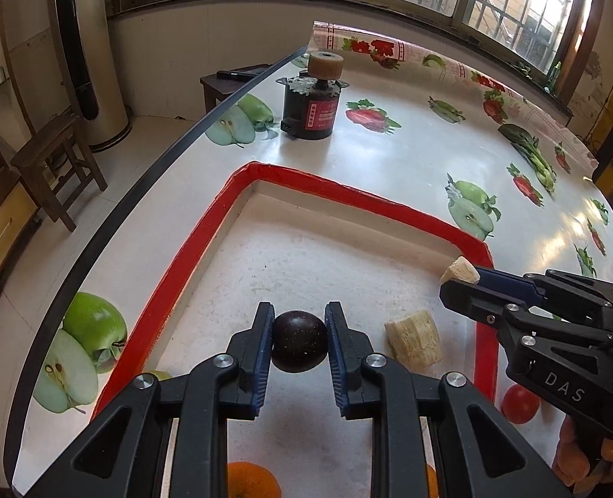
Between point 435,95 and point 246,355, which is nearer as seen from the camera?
point 246,355

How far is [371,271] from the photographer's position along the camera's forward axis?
18.5 centimetres

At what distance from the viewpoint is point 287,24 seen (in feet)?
3.076

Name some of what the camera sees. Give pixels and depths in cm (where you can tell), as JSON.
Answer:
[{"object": "red-rimmed tray", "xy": [190, 256], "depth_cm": 15.0}, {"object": "dark round plum", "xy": [298, 341], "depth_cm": 10.6}, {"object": "orange", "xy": [251, 489]}, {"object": "fruit-print tablecloth", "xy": [398, 165], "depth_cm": 26.4}, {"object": "red tomato", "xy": [521, 403]}, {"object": "small green fruit", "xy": [158, 375]}]

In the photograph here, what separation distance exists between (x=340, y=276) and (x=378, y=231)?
0.172 feet

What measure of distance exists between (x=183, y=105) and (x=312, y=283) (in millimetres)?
1788

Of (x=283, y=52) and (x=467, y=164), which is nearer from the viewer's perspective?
(x=467, y=164)

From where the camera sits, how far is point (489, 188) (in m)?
0.274

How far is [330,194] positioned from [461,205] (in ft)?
0.512

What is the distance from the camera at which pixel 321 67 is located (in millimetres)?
206

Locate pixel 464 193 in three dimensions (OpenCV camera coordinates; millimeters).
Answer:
(178, -60, 258)

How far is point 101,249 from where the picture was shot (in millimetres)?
149

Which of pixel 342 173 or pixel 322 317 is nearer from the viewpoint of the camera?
pixel 322 317

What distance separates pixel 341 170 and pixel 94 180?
1603 millimetres

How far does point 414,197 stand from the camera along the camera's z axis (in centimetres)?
24.0

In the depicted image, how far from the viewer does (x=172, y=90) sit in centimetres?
134.3

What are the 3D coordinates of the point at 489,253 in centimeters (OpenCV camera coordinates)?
(14.4, 0.5, 17.4)

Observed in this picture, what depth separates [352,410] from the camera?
6.4 centimetres
